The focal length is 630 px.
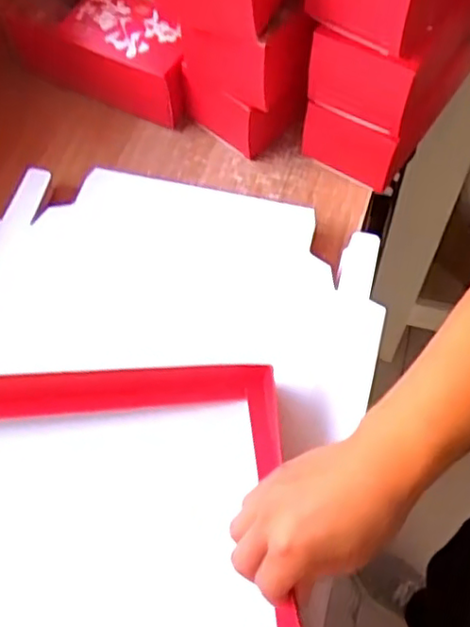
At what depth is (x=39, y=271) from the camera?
558 mm

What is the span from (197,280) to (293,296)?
0.089 metres

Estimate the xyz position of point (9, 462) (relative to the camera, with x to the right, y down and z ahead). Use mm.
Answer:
(-154, 102, 430)

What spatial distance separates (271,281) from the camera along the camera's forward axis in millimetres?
552

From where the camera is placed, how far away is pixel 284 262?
0.550 m

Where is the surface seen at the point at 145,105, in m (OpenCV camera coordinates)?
(-0.088, -0.205, 0.633)

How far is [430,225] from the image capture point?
3.598 feet

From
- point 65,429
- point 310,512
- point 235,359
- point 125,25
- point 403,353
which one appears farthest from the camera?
point 403,353

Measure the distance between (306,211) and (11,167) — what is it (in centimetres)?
28.8

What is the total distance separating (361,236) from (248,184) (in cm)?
12.9

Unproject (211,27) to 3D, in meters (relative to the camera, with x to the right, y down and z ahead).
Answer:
(-0.018, -0.223, 0.505)

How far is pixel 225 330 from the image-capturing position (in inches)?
21.76

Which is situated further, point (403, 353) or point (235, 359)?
point (403, 353)

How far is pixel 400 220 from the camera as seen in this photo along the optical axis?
3.569 feet

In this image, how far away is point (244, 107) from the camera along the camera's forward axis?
1.854 feet

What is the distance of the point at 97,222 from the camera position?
57.4 cm

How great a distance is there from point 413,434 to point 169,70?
39.8cm

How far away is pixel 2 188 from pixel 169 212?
170mm

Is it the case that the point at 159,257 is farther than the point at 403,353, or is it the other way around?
the point at 403,353

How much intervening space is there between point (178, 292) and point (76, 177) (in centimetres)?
15.9

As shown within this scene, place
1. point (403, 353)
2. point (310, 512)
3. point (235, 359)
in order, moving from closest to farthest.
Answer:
point (310, 512) → point (235, 359) → point (403, 353)

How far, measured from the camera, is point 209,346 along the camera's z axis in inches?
21.69

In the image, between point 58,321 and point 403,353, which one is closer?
point 58,321
